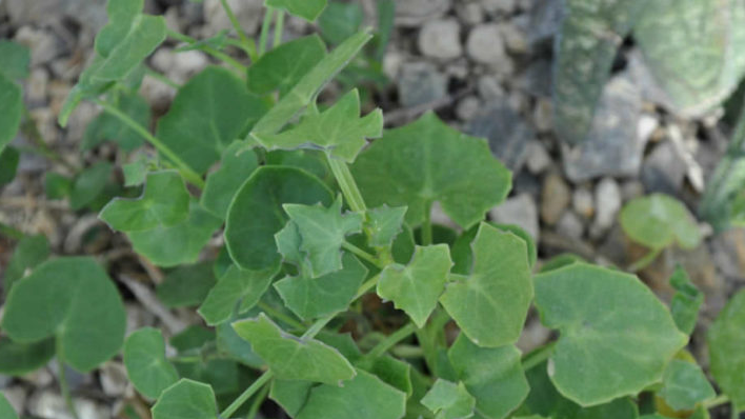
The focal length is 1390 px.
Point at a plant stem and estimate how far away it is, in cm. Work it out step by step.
Position in the image: (154, 142)
Endpoints: (93, 98), (203, 184)
Apparent size = sqrt((203 - 93)^2 + (184 - 98)^2) = 140 px
Real size ≈ 4.7 cm
Depth = focal length * real size / apparent size = 1390 * 4.7 / 140 = 46.7 cm
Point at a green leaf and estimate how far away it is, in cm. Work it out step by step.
Position in the image: (431, 172)
Endpoints: (356, 161), (509, 184)
Apparent size = sqrt((509 - 356)^2 + (184 - 161)^2) = 155 px
Real size ≈ 5.2 cm
Depth = focal length * real size / apparent size = 1390 * 5.2 / 155 = 46.6 cm
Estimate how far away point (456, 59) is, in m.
0.58
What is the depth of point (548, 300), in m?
0.45
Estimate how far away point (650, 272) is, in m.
0.56
